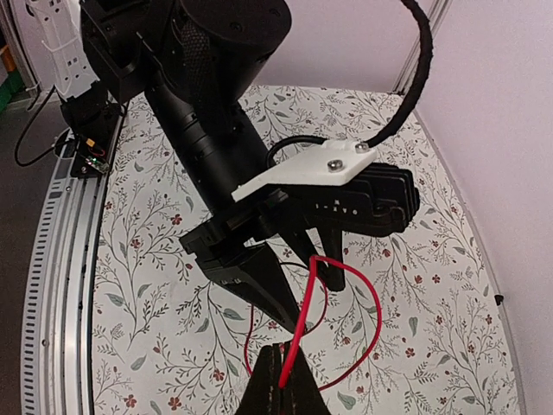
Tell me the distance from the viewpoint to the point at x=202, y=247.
~17.4 cm
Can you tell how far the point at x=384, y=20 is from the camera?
~59.2 cm
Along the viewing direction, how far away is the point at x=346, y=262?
~45.5 cm
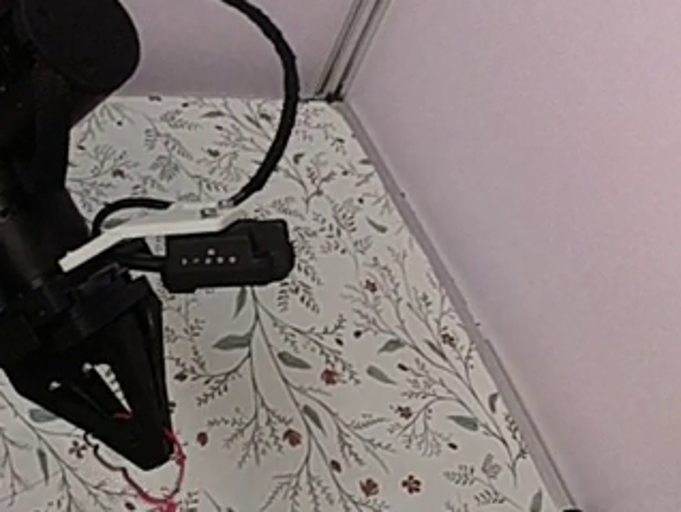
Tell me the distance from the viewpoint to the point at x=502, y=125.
~72.4 cm
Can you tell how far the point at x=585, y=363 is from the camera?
~64.2 cm
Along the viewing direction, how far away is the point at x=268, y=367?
~61.0 cm
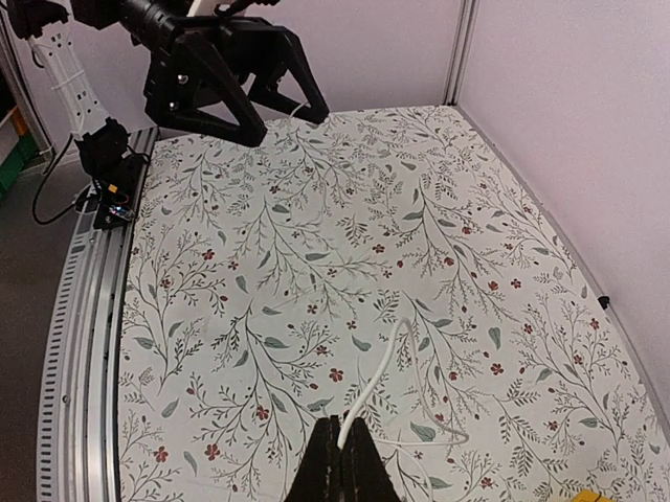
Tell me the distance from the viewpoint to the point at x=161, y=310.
~44.1 cm
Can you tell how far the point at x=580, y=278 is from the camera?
~48.4 cm
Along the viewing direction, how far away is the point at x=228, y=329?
~42.9 cm
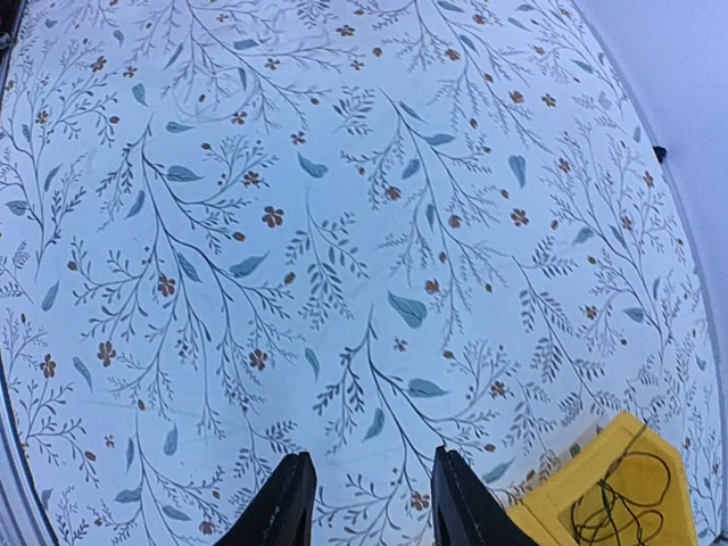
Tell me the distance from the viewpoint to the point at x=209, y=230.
~27.3 cm
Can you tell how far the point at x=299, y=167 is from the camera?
~29.1 cm
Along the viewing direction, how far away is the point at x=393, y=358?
~27.5 cm
